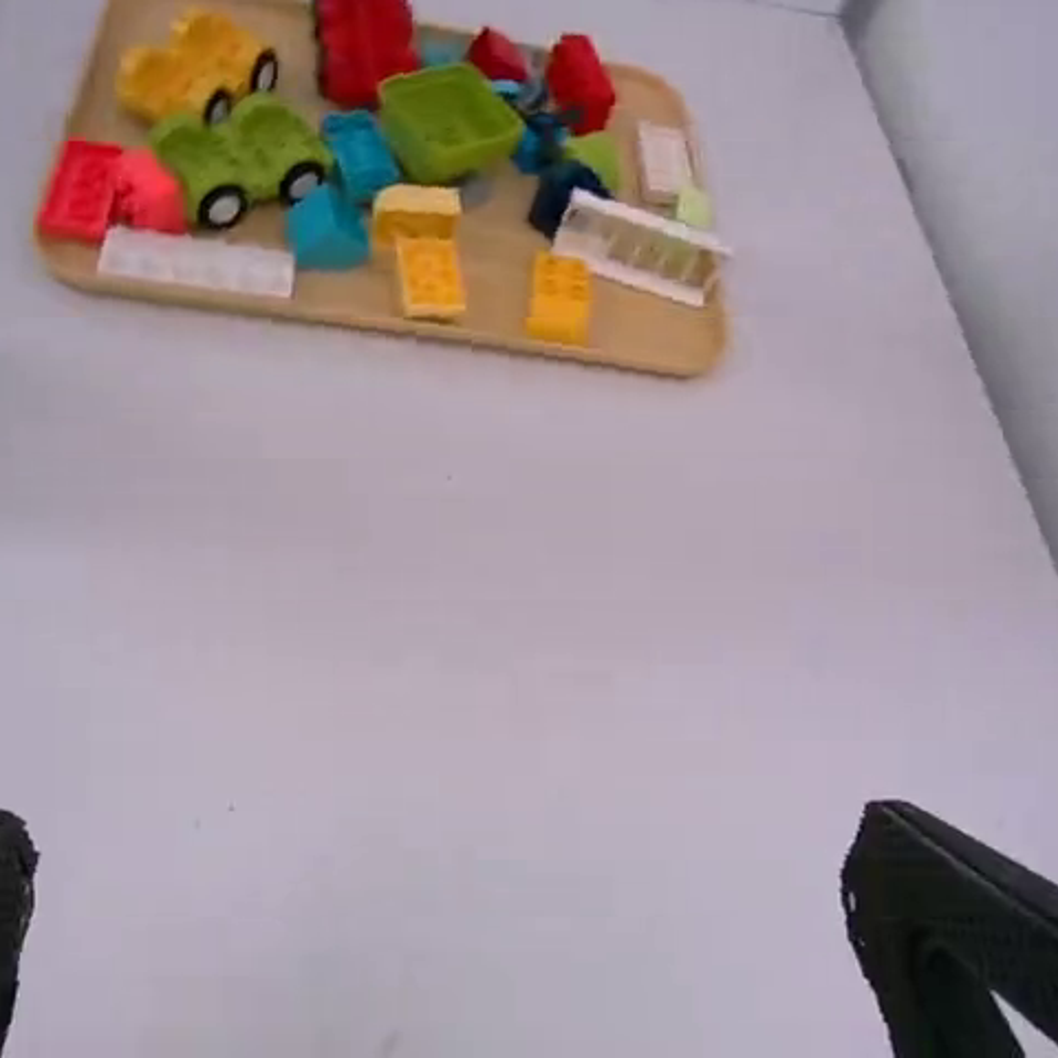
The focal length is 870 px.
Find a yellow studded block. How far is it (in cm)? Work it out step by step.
Location: (430, 281)
Edges: (400, 280), (459, 275)
Size in the image = sqrt((459 - 400)**2 + (280 - 275)**2) = 59 px
True size ~ 3.2 cm
Distance = focal length * true size / size in the image = 870 * 3.2 / 59 = 47.2 cm
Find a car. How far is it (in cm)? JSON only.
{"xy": [258, 155], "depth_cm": 46.8}
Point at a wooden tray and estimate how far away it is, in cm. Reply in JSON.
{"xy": [642, 331], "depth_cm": 49.4}
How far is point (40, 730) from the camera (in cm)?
33.3
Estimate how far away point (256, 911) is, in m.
0.318
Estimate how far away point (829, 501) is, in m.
0.467
